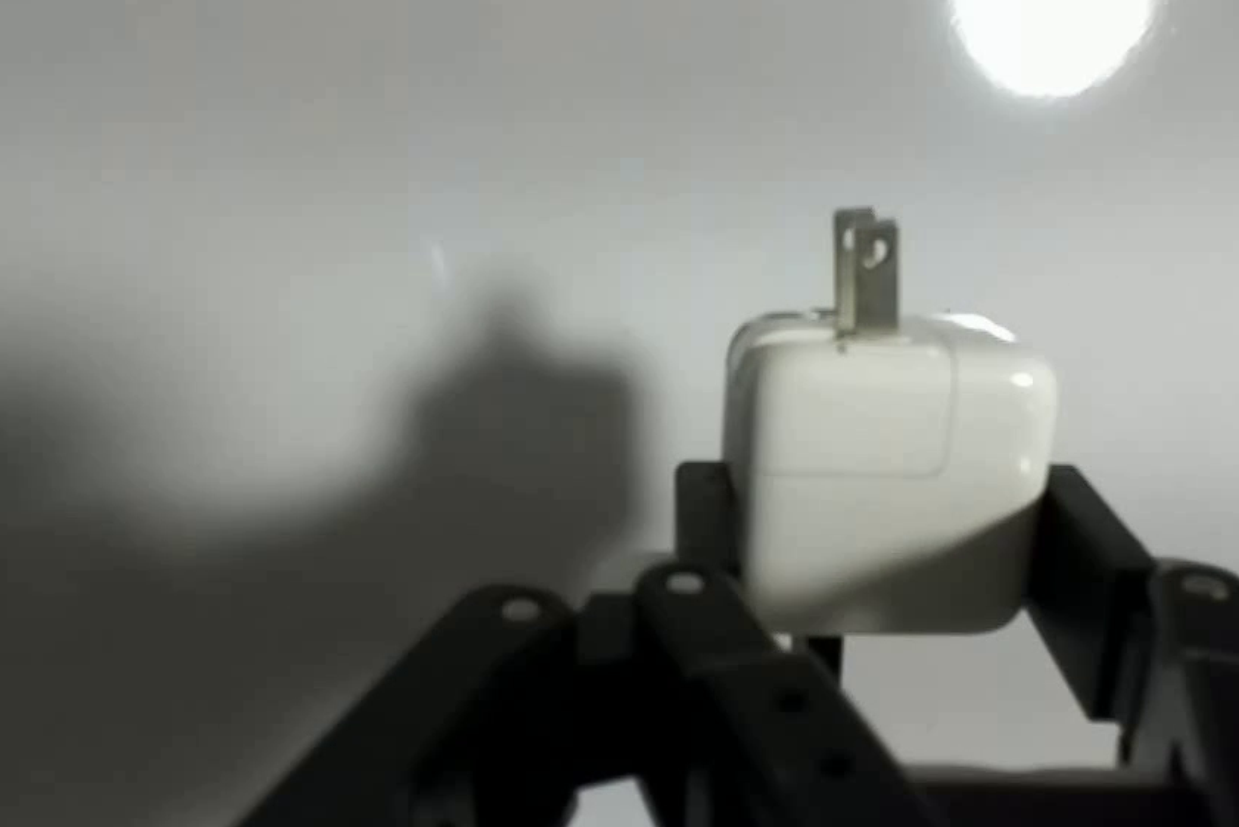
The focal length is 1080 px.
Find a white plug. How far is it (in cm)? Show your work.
Pixel: (884, 420)
Edge pixels: (723, 415), (1054, 437)
Span in pixels = sqrt((1054 - 723)^2 + (437 - 415)^2) = 332 px
True span ≈ 4.5 cm
Distance = focal length * true span / span in pixels = 1080 * 4.5 / 332 = 14.6 cm
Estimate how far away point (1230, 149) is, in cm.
27.1
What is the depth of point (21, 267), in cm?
22.9
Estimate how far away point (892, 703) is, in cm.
28.4
